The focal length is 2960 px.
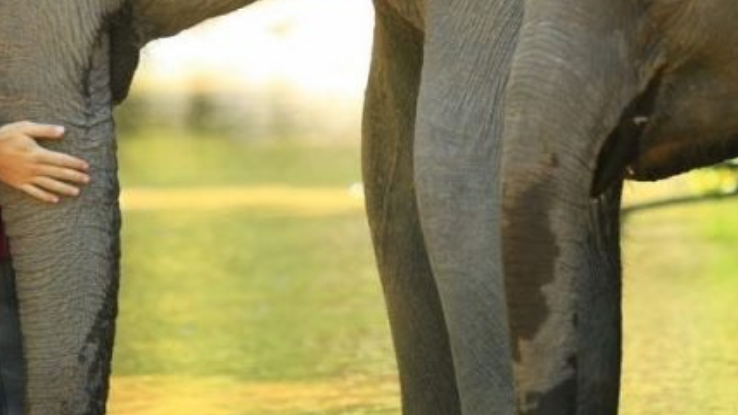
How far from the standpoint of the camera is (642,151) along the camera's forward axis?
508 cm

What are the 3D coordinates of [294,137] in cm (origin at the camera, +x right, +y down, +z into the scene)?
(-36, -34, 1424)

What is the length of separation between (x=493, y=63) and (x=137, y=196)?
6.89 meters

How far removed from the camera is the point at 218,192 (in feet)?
40.4

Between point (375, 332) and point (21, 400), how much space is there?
3.18 metres

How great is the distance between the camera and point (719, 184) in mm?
10251

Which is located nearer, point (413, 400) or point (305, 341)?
point (413, 400)

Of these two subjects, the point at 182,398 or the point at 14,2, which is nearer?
the point at 14,2

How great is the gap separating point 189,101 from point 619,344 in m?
11.5

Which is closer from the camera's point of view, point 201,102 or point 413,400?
point 413,400

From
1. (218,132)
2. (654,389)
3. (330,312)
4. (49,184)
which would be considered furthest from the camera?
(218,132)

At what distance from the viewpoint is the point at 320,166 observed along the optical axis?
13.0m

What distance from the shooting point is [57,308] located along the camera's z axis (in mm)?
5614

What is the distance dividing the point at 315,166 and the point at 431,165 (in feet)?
24.3

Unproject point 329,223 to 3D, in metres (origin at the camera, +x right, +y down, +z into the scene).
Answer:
(-0.15, 0.06, 11.29)

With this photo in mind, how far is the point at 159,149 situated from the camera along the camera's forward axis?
14.1 metres

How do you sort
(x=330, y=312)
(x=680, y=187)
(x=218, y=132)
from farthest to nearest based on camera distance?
(x=218, y=132)
(x=680, y=187)
(x=330, y=312)

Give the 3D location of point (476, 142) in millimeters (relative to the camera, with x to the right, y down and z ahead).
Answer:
(201, -122, 5548)

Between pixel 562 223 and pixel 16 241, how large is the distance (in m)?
1.21

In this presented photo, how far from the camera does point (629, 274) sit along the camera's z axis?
9757mm

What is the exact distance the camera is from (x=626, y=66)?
496 cm

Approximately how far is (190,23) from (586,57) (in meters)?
1.19

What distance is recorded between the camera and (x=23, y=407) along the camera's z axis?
588 centimetres
